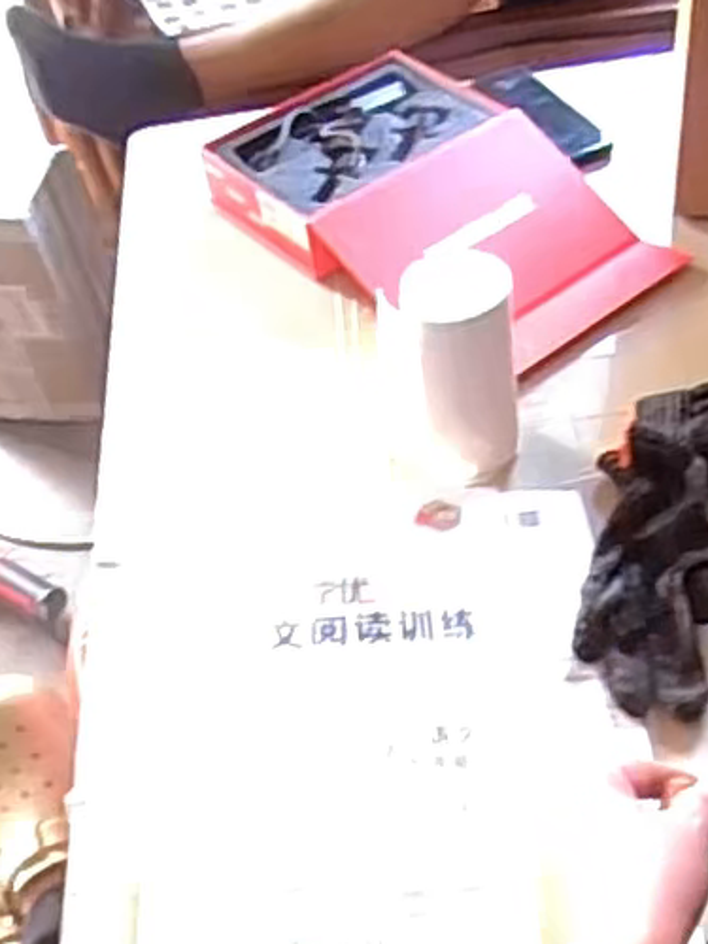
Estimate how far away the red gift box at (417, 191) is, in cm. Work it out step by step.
Edge pixels: (256, 117), (636, 299)
True size ≈ 31.8 cm
Size in the image = √((636 − 256)² + (299 − 117)²) = 421 px
Focal length ≈ 1160 px
Depth = focal length × true size / size in the image = 1160 × 31.8 / 421 = 87.6 cm
